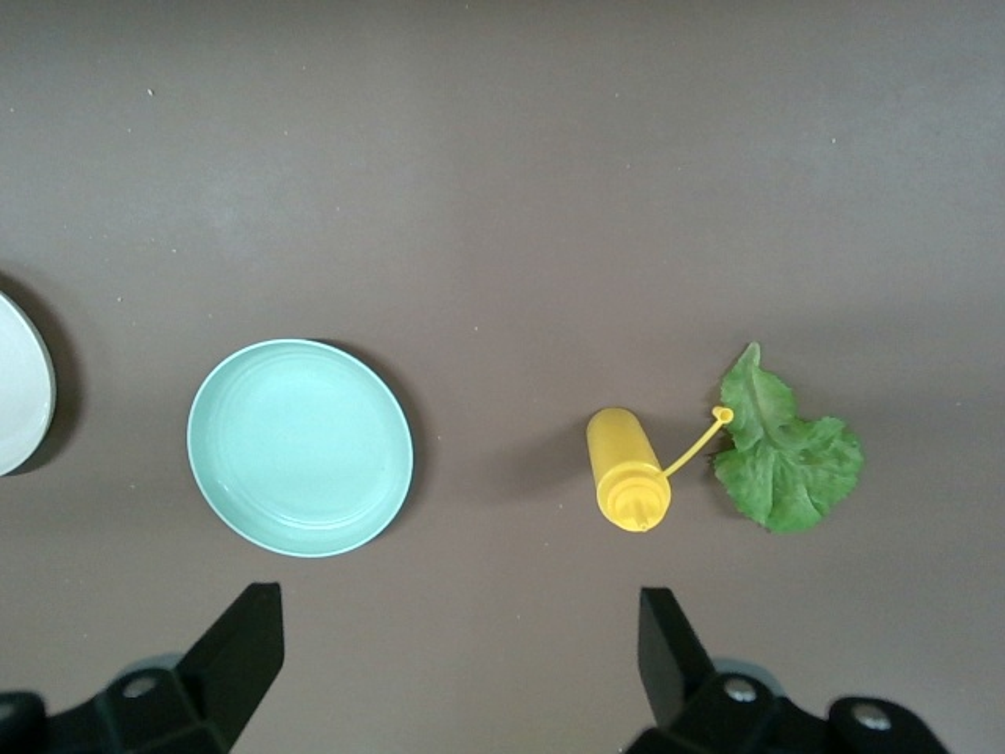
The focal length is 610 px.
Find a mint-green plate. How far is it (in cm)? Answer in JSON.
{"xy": [299, 432], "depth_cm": 53.8}
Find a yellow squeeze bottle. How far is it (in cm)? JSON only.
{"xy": [630, 478], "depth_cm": 38.6}
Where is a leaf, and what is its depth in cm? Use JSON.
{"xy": [790, 467], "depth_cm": 51.6}
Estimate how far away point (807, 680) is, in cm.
57.4
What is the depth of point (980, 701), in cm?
56.8
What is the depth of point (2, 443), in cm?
55.1
